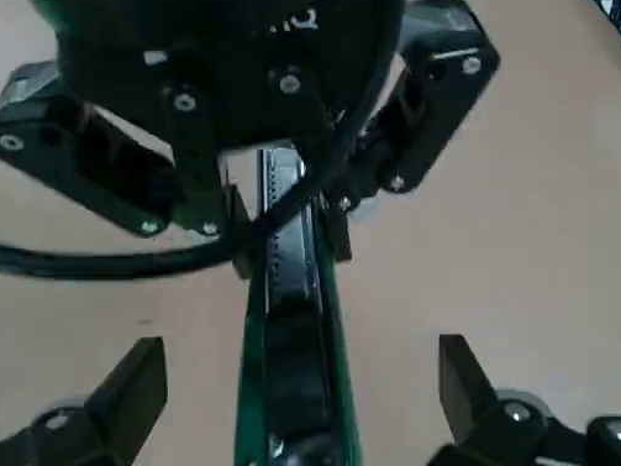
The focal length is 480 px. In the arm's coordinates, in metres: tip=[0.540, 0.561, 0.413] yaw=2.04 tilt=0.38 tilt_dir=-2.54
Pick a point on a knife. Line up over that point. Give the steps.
Knife: pixel (291, 343)
Spot straight below the gripper: (306, 339)
Offset right in the image: about -0.001 m
Offset up in the image: about 0.000 m
Image right, in the arm's axes = (cos(yaw), sin(yaw)) = (cos(2.04), sin(2.04)) = (-0.452, 0.892)
Image up, in the arm's axes = (-sin(yaw), cos(yaw)) = (-0.892, -0.452)
Move = offset right * image right + offset up * image up = -0.001 * (-0.452, 0.892) + 0.000 * (-0.892, -0.452) = (0.000, -0.001) m
New position = tip + move = (0.540, 0.561) + (0.000, -0.001) = (0.540, 0.560) m
Length of the move = sqrt(0.000^2 + (-0.001)^2) = 0.001 m
Lined up before moving (within 0.02 m)? 0.001 < 0.02, so yes
